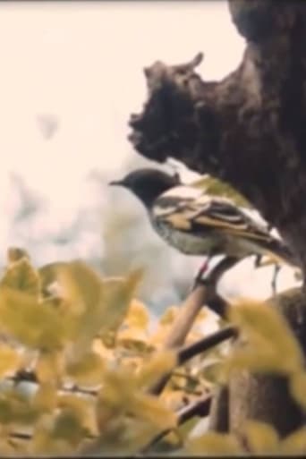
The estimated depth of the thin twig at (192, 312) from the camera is 181 centimeters.
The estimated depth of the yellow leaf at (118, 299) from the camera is 136 centimeters.
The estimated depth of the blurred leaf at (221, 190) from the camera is 200 centimeters.
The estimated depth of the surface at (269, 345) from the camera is 124 centimeters.
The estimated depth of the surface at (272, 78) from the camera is 177 centimeters.
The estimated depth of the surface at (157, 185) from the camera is 268 centimeters.
